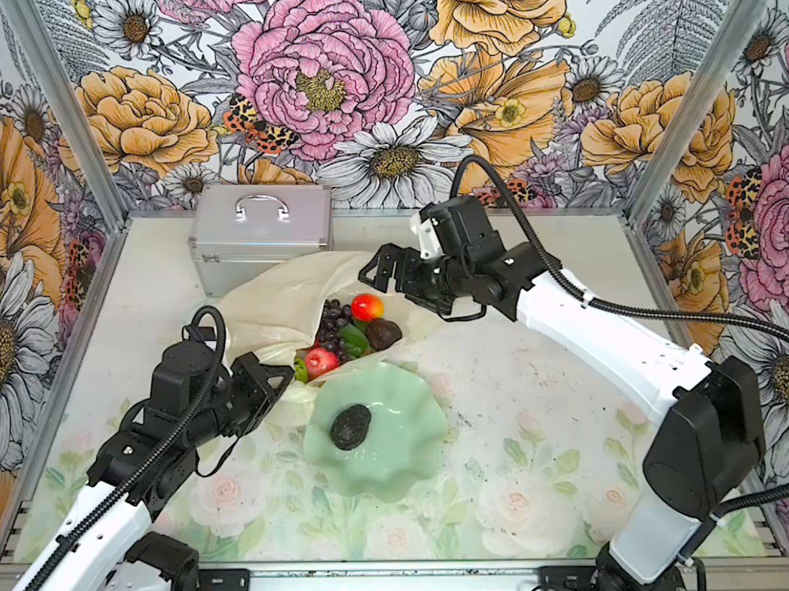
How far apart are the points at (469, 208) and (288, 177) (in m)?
0.648
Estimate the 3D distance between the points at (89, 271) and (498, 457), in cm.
91.3
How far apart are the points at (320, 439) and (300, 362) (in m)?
0.134
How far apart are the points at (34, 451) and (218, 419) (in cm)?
51.4
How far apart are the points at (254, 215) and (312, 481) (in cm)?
48.0
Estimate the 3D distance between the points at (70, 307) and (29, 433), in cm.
25.2
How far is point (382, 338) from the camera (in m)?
0.959
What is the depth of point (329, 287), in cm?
80.7
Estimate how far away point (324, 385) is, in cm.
89.7
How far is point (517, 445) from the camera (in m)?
0.897
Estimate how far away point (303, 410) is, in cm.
78.1
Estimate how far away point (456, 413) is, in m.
0.934
